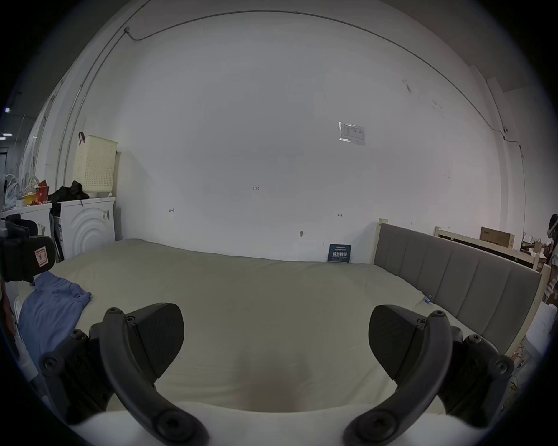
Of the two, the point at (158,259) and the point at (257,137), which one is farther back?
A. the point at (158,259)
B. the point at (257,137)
B. the point at (257,137)
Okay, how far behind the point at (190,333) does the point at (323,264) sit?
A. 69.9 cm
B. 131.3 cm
A. 69.9 cm
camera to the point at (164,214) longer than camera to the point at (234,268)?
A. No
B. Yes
B. Yes
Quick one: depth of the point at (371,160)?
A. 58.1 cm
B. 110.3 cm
B. 110.3 cm
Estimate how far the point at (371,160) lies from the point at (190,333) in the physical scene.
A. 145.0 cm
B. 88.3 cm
A. 145.0 cm
